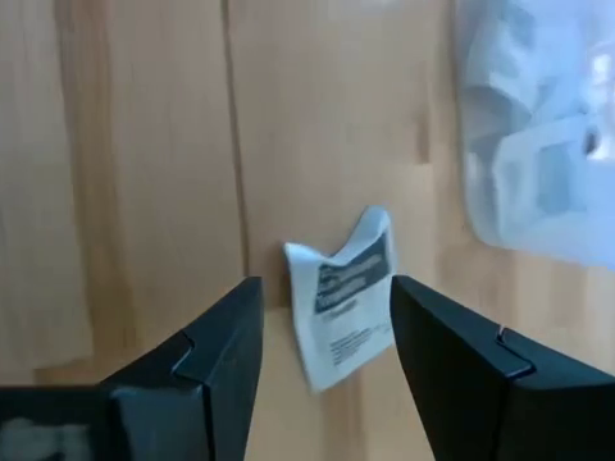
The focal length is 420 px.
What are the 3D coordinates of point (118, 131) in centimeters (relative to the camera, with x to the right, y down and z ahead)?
(-4.8, -2.5, 10.5)

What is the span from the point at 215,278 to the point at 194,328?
1.87 inches

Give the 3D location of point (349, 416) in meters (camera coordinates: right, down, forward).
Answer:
(0.015, 0.068, 0.152)

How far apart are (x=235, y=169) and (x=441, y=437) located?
8.6cm

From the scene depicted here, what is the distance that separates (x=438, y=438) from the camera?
3.28 inches

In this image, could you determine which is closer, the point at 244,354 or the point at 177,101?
the point at 244,354

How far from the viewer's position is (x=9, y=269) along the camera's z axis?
3.69 inches

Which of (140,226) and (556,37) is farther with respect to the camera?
(556,37)

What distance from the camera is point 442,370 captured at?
0.264 feet

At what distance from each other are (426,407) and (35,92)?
11.3 centimetres

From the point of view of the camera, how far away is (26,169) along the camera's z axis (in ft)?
0.311

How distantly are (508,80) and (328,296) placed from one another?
11.6 cm

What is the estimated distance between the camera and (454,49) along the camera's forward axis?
0.577ft

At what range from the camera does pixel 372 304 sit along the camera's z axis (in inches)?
6.06

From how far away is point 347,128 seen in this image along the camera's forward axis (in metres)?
0.147

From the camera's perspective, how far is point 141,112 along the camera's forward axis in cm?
10.8

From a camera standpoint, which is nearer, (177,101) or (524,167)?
(177,101)

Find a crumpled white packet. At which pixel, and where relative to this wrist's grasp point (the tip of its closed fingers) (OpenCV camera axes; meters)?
[340,301], offset (0.003, 0.007, 0.036)
